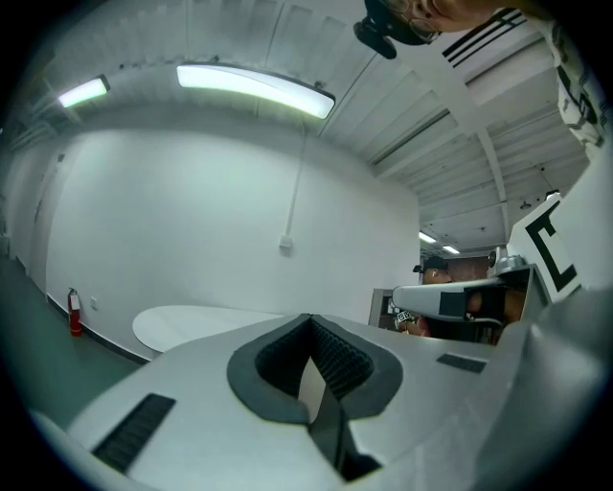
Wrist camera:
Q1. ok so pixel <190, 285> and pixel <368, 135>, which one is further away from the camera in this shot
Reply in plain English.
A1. Pixel <368, 135>, it's more distant.

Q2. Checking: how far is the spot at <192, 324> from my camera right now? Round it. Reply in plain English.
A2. I'd say 57cm.

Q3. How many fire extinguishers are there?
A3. One

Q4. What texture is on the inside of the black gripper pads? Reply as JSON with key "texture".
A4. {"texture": "ridged"}

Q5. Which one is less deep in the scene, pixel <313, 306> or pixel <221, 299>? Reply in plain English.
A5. The nearer one is pixel <221, 299>.

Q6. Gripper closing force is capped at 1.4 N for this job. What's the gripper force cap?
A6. The gripper closing force is capped at 1.4 N.

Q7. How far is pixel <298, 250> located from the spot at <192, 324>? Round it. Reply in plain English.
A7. My estimate is 87cm.

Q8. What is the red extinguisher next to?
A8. The white wall

